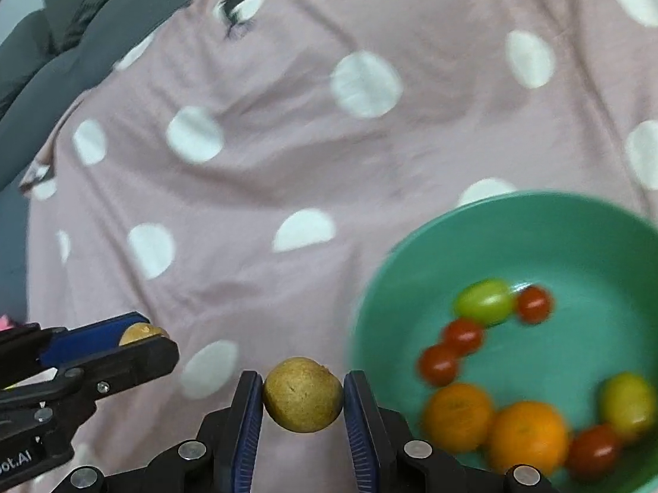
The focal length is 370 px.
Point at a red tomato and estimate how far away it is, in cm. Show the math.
Pixel: (438, 366)
Edges: (428, 383), (448, 347)
Span in pixels = sqrt((448 - 428)^2 + (383 - 347)^2) = 41 px
Actual span ≈ 2.6 cm
Distance from the camera = focal length * actual span / span in pixels = 370 * 2.6 / 41 = 23.5 cm
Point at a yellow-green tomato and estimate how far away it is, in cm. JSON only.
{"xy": [487, 301], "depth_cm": 22.9}
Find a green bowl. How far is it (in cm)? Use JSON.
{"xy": [613, 283], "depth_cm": 18.5}
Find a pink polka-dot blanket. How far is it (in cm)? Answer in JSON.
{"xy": [382, 69], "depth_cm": 31.9}
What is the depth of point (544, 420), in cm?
14.4
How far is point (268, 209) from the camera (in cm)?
42.8
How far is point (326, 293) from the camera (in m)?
0.34
